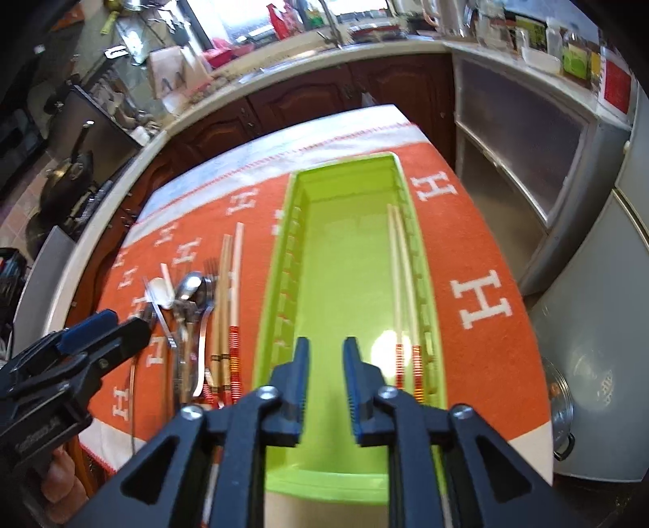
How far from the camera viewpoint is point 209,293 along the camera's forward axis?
260 mm

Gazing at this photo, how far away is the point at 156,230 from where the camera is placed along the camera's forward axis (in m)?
0.410

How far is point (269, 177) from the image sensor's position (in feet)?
1.196

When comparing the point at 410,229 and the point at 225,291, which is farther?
the point at 225,291

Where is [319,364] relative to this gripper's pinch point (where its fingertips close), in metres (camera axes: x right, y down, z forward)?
(-0.005, 0.031, 0.061)

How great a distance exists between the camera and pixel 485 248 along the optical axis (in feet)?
0.651

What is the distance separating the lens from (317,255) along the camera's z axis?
24.7 cm

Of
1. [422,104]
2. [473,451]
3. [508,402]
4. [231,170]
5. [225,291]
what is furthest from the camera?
[422,104]

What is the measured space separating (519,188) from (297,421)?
0.718m

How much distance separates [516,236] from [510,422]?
70.0 centimetres

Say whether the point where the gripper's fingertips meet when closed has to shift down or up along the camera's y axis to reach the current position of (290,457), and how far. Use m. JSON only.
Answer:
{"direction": "down", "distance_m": 0.100}

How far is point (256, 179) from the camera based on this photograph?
1.221ft

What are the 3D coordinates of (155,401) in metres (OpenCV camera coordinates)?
(-0.195, 0.140, 0.211)

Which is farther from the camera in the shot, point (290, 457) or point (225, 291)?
point (225, 291)

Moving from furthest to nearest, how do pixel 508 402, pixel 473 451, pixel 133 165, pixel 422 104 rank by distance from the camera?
pixel 422 104 > pixel 133 165 > pixel 508 402 > pixel 473 451

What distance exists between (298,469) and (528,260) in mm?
760

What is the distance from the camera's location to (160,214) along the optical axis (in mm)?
447

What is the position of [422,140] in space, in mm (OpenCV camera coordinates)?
(149, -213, 316)

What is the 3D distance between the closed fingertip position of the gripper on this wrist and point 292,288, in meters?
0.096

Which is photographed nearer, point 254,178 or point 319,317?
point 319,317

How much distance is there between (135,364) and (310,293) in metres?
0.264

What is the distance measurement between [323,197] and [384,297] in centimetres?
14.8

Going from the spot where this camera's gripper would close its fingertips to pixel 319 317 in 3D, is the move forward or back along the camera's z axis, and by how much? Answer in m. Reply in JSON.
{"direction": "forward", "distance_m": 0.083}

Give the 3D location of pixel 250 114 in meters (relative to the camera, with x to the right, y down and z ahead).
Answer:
(-0.268, -0.587, 0.713)

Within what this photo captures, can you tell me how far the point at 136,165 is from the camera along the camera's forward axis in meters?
0.551

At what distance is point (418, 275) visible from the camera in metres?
0.174
